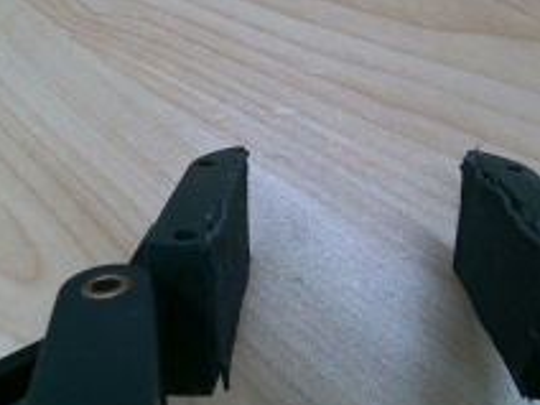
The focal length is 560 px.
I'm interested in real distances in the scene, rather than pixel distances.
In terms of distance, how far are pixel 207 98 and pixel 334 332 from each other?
0.065 meters

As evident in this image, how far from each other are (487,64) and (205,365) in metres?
0.105

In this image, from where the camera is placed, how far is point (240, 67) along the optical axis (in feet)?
0.457

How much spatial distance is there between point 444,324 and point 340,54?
7.4 cm

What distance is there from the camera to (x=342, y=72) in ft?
0.450

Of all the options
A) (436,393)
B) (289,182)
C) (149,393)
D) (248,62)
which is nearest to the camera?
(149,393)

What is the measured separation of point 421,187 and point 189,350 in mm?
65

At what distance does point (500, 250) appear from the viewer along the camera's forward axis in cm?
7.7

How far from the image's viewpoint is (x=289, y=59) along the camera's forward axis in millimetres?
140

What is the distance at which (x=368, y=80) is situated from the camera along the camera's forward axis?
0.444 ft

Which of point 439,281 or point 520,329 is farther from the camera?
point 439,281

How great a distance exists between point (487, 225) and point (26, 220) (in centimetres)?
9.0

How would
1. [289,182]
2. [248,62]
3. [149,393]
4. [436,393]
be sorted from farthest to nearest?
1. [248,62]
2. [289,182]
3. [436,393]
4. [149,393]

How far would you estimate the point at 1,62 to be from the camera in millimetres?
144

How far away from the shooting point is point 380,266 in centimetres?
10.8

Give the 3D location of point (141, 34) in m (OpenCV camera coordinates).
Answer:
(-0.034, -0.045, 0.148)

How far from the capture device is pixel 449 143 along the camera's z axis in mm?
123

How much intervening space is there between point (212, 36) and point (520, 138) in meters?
0.082

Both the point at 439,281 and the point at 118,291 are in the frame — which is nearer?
the point at 118,291

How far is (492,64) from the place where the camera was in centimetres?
13.6

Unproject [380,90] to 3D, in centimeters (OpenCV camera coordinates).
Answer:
(2.7, -2.8, 13.3)

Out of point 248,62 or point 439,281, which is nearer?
point 439,281

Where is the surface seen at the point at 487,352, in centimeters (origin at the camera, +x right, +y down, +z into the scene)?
(3.9, 2.7, 9.7)
